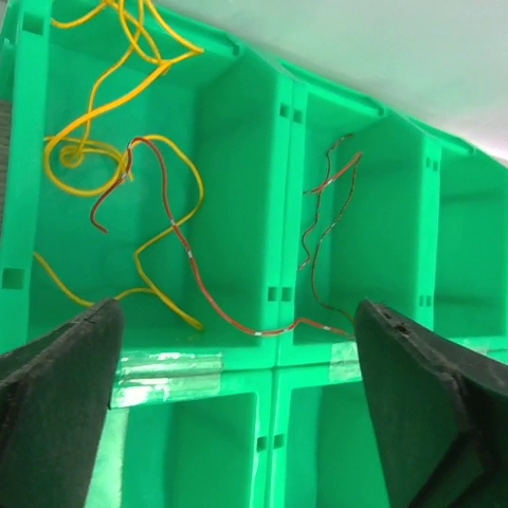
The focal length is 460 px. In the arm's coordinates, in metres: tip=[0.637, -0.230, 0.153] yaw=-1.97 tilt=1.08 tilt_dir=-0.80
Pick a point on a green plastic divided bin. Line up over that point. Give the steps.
Green plastic divided bin: pixel (183, 452)
Where the gripper would land: (109, 301)
Error right in the image ~ 0.042 m
Error up in the image ~ -0.087 m
Image right, in the arm's axes = (cos(yaw), sin(yaw)) = (cos(-1.97), sin(-1.97)) = (-0.389, -0.921)
Image up, in the arm's axes = (-sin(yaw), cos(yaw)) = (0.921, -0.389)
Move = error right * image right + error up * image up = 0.042 * (-0.389, -0.921) + (-0.087) * (0.921, -0.389) = (-0.096, -0.005) m
Goal = tip + move = (0.637, -0.230) + (-0.096, -0.005) = (0.541, -0.235) m
Length of the move = sqrt((-0.096)**2 + (-0.005)**2) = 0.096 m
Already lined up (within 0.02 m)? 0.096 >= 0.02, so no
